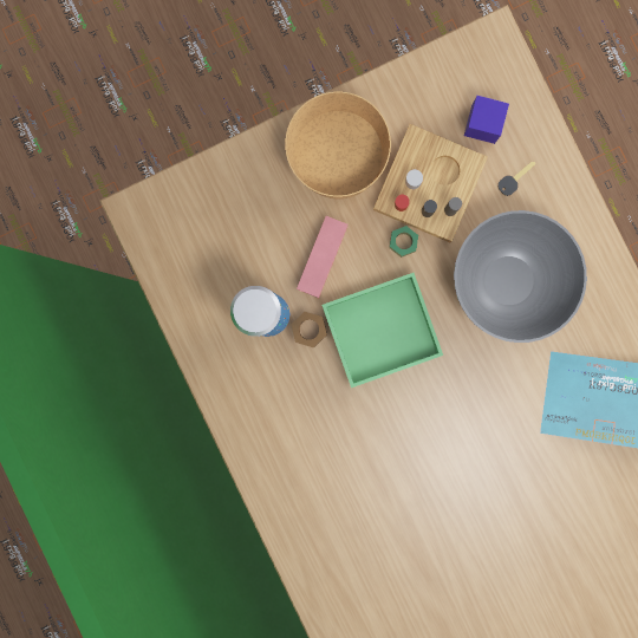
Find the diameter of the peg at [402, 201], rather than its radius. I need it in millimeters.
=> 17
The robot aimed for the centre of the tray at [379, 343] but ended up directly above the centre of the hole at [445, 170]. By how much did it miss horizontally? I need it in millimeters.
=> 207
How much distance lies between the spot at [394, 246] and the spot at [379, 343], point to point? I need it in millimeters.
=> 118
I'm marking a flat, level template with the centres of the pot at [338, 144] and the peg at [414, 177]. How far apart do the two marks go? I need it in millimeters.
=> 97
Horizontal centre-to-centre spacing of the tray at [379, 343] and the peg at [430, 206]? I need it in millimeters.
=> 153
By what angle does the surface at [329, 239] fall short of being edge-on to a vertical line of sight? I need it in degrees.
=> 90
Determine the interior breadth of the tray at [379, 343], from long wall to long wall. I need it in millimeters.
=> 96
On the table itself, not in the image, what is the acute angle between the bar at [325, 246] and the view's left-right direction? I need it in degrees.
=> 68
